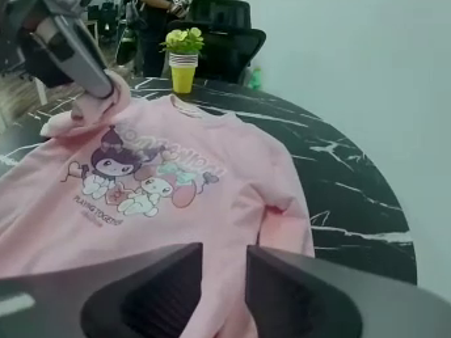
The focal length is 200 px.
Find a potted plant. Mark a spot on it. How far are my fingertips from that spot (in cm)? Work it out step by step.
Where the fingertips would meet: pixel (217, 240), depth ≈ 10.7 cm
Potted plant: pixel (185, 43), depth ≈ 45.8 cm
Forward = object depth - fingertip depth = 45.8 - 10.7 = 35.1 cm
Right of the fingertips ≈ -10.4 cm
Down from the fingertips ≈ -31.5 cm
Total distance = √(forward² + right² + down²) = √(35.1² + (-10.4)² + (-31.5)²) = 48.3 cm
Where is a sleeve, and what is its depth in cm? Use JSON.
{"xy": [286, 225], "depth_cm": 19.1}
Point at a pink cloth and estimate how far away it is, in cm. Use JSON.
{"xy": [159, 174], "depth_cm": 26.0}
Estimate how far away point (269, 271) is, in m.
0.084
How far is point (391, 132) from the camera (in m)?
0.559
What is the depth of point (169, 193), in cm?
23.5
